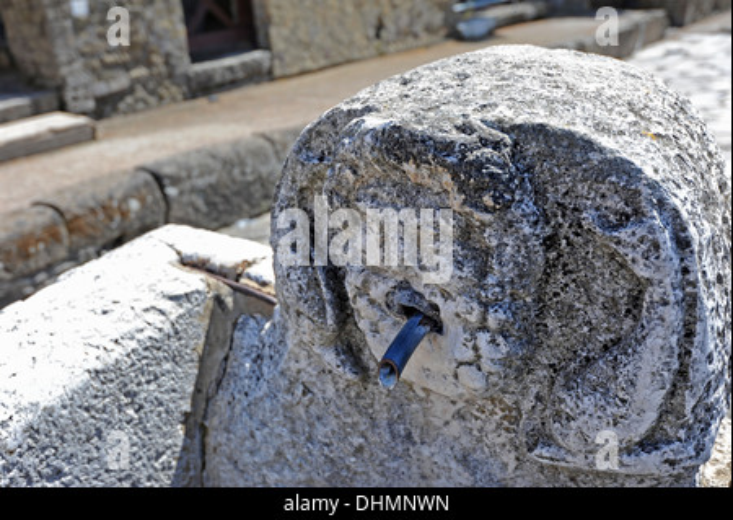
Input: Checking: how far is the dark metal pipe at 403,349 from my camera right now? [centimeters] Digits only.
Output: 100.3
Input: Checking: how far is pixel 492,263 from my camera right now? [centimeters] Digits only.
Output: 97.9
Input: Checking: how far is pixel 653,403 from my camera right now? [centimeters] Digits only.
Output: 97.2
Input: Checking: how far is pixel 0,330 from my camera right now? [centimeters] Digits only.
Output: 116.6
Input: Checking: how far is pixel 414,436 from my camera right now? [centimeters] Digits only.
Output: 110.7
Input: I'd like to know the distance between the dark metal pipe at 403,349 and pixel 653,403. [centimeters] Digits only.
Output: 21.3
